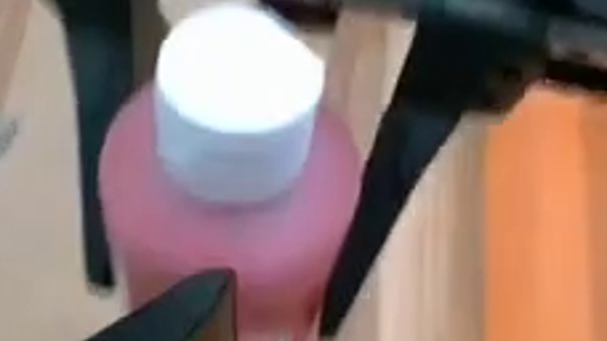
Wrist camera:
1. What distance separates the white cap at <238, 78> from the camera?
Around 13 cm.
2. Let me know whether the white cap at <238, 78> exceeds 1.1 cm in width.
Yes.
